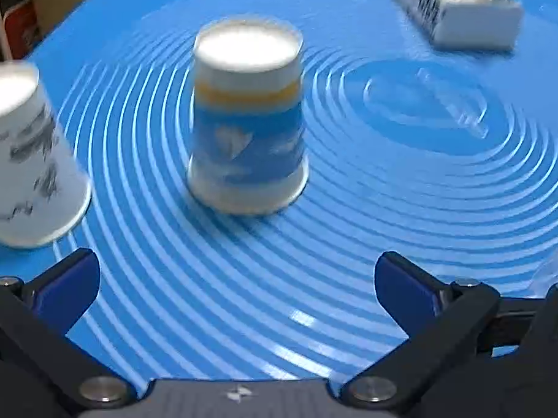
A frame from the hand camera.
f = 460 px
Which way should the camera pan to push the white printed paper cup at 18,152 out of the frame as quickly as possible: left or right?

right

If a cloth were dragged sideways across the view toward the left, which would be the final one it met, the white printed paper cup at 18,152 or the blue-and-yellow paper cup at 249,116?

the white printed paper cup

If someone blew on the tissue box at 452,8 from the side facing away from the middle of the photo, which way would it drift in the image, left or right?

left

